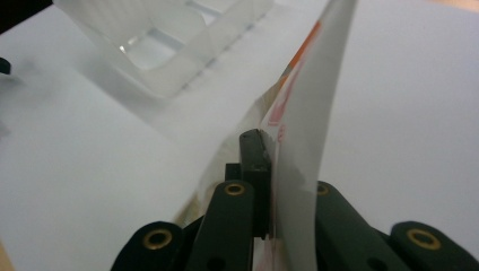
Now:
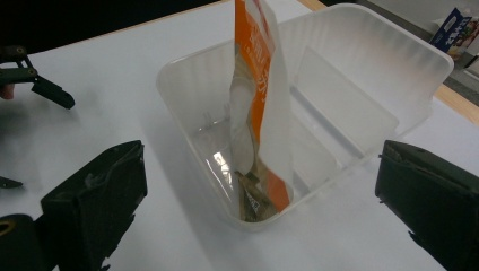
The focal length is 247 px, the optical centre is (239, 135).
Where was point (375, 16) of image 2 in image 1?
out of view
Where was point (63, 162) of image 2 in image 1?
[20, 111]
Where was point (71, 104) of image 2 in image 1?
[9, 67]
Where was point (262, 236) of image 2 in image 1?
[183, 97]
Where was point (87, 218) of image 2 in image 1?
on the gripper
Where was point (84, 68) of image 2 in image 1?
[14, 48]
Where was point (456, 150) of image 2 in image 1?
out of view
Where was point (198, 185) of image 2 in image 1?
[129, 86]
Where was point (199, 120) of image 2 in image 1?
[116, 43]
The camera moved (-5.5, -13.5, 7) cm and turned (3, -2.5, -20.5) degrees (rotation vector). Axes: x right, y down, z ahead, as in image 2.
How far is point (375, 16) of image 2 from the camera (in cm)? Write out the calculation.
Same point in image 1: out of view, so can't triangulate
Estimated depth ≈ 25.0 cm
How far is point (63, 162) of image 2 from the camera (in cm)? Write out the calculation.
Same point in image 1: (20, 111)
Lens distortion: small
Corrected for the turn = (20, 111) rotated by (-3, 2.5, 20.5) degrees = (59, 55)
Parallax in y = 55 − 162 = -107 px
Pixels from centre = 55 − 135 = -80 px
Depth = (focal length × move down − pixels from centre × move ahead) ÷ parallax = (247 × (-13.5) − (-80) × 7) ÷ (-107) = (-3334.5 − (-560)) ÷ (-107) = -2774.5 ÷ (-107) = 25.9 cm
